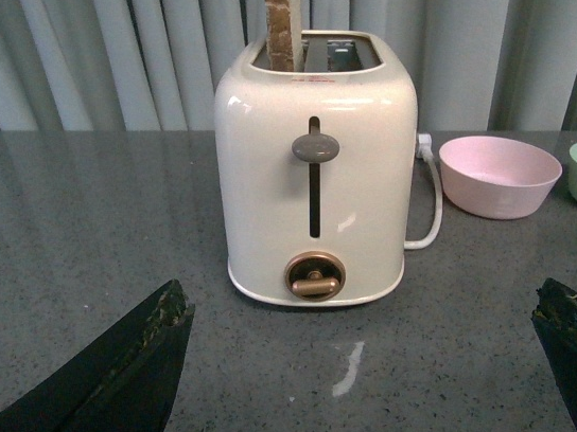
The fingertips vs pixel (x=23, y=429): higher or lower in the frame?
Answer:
higher
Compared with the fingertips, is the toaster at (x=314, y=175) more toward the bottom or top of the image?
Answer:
top
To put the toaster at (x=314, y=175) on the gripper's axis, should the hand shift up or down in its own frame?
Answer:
down
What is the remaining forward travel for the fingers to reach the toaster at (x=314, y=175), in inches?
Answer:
5.2in
